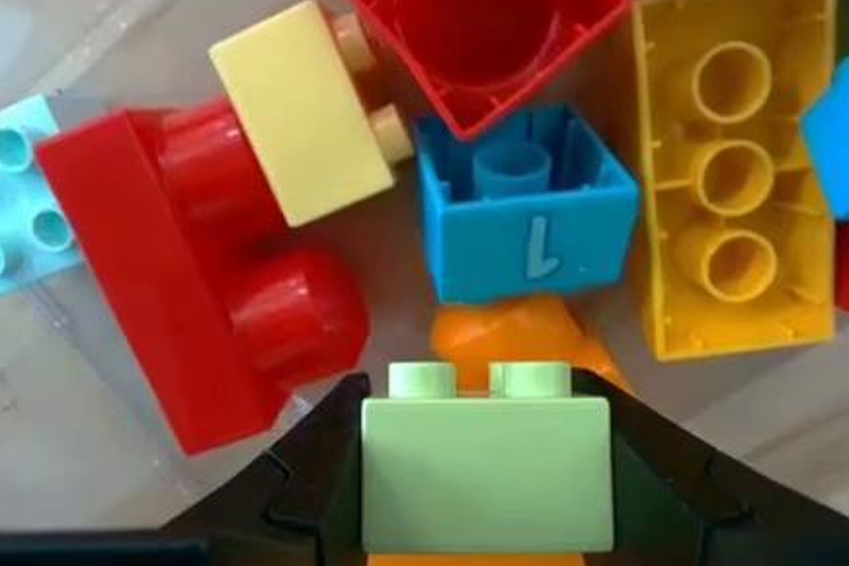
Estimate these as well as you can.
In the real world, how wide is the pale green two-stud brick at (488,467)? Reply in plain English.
1.9 cm

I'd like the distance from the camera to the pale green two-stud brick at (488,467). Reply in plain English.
About 7.9 cm.

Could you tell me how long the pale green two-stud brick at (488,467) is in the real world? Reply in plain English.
It's about 3.1 cm long.

